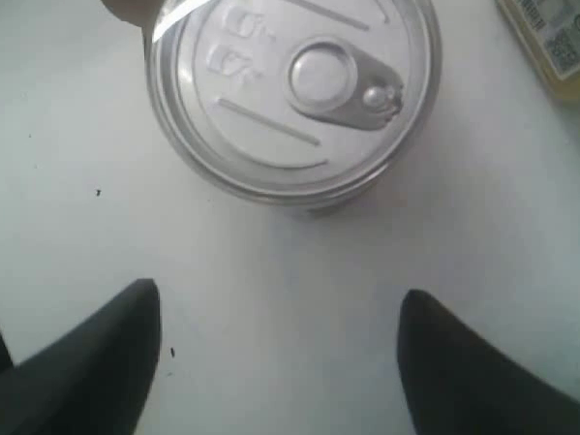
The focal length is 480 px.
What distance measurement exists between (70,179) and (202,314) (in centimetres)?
9.9

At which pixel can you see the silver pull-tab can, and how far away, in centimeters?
[293, 87], 12.1 centimeters

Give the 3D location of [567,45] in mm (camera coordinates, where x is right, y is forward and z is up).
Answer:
(114, 198, 71)

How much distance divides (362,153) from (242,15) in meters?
0.047

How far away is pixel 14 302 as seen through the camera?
0.813 ft

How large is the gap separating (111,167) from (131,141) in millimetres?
17

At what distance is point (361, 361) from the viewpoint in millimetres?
232

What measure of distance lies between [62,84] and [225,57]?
0.170m

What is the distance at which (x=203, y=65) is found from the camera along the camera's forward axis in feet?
0.400

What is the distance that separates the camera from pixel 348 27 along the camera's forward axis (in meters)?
0.123

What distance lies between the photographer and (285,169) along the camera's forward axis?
0.401 ft

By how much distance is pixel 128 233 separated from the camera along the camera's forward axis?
246 millimetres

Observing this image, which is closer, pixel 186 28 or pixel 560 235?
pixel 186 28

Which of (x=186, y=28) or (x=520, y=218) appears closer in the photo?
(x=186, y=28)

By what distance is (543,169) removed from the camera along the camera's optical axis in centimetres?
22.8

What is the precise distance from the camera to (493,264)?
0.748ft

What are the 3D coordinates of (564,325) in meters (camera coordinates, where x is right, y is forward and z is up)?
(0.125, 0.223, -0.049)

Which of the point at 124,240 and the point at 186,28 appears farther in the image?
the point at 124,240
